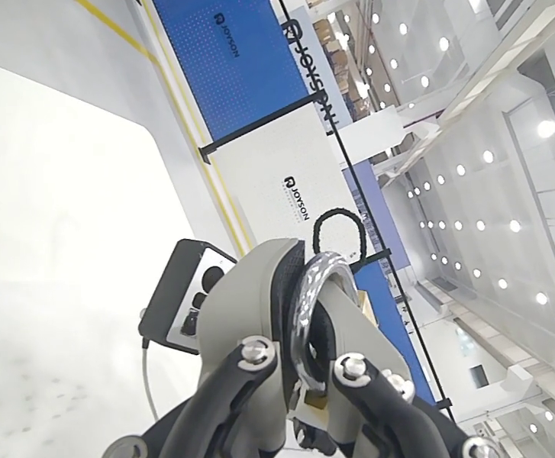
[request] Pixel (497,308) is how far from the camera?
[reply] 6.76 m.
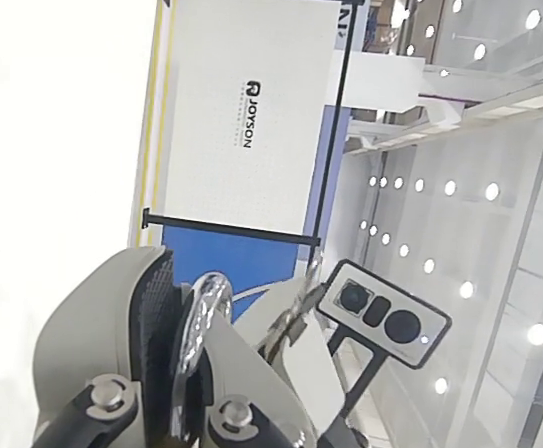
[request] Pixel (69,113) is how far from the camera?
[reply] 0.43 m.
